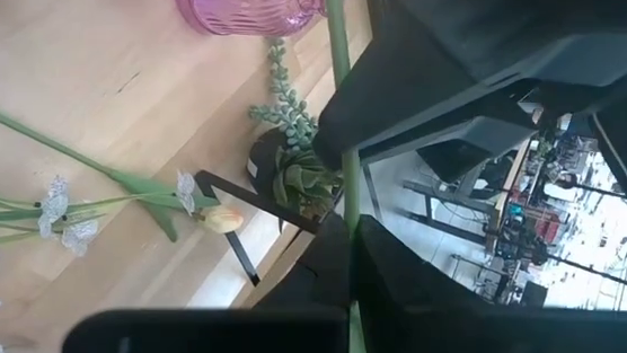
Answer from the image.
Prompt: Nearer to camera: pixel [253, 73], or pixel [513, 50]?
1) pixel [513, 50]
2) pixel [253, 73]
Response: 1

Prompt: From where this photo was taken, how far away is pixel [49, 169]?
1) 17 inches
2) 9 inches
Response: 2

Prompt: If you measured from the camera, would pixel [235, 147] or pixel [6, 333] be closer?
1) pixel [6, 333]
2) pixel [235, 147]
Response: 1

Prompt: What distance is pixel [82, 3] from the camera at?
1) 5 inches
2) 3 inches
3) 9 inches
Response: 3

